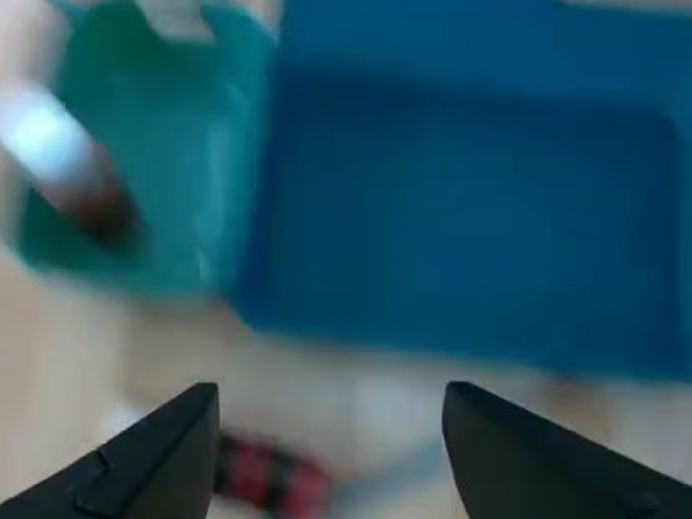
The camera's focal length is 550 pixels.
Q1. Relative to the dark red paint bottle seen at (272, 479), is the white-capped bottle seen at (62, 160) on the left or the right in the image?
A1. left

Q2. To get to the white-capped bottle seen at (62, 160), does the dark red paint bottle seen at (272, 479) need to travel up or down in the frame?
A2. up

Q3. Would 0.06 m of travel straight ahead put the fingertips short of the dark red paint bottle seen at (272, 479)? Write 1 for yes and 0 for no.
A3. 1

